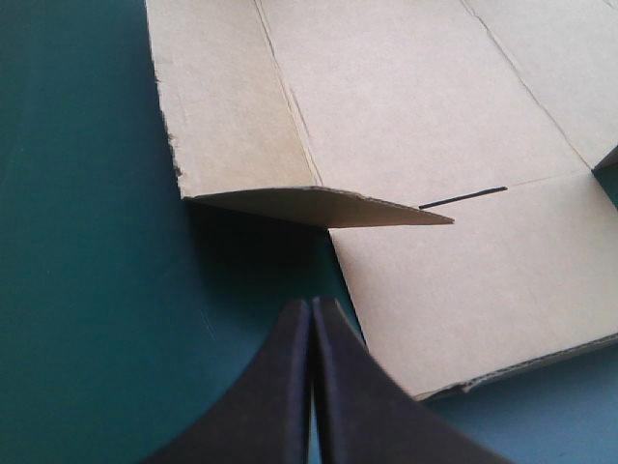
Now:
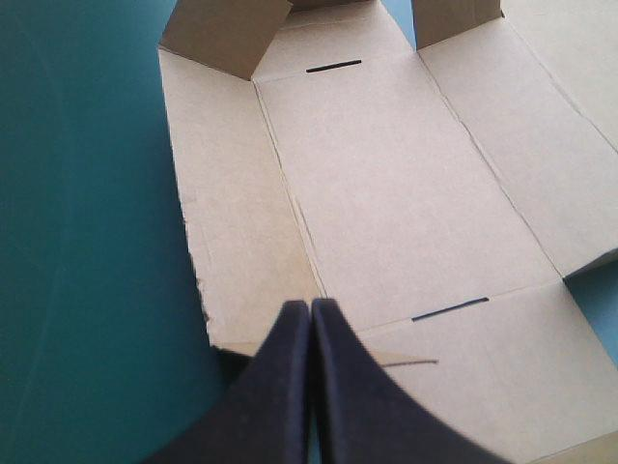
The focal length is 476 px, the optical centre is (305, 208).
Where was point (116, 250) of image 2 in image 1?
[84, 133]
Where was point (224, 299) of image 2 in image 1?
[201, 159]
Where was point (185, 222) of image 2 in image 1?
[158, 81]
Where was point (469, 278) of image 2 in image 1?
[485, 168]
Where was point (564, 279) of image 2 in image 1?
[593, 171]
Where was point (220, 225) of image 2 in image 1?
[200, 91]
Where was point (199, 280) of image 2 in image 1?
[171, 137]
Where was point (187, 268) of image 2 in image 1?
[164, 152]
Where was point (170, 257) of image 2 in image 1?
[145, 141]
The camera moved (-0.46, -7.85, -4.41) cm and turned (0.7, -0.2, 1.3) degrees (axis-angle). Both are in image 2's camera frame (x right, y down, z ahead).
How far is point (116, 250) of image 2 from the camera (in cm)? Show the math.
Same point in image 1: (84, 133)
Lens distortion: small
With the camera's turn undone = (84, 133) rotated by (-0.7, 0.2, -1.3) degrees = (85, 144)
Disparity in y = 144 - 250 = -106 px
Pixels from centre = 144 - 208 = -64 px
Depth = (focal length · move down - pixels from centre · move ahead) / disparity = (476 · (-7.85) - (-64) · (-4.41)) / (-106) = (-3736.6 - 282.24) / (-106) = -4018.84 / (-106) = 37.9 cm
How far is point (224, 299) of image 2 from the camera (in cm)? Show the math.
Same point in image 1: (201, 159)
Lens distortion: small
With the camera's turn undone = (201, 159) rotated by (-0.7, 0.2, -1.3) degrees = (202, 167)
Disparity in y = 167 - 299 = -132 px
Pixels from centre = 167 - 208 = -41 px
Depth = (focal length · move down - pixels from centre · move ahead) / disparity = (476 · (-7.85) - (-41) · (-4.41)) / (-132) = (-3736.6 - 180.81) / (-132) = -3917.41 / (-132) = 29.7 cm
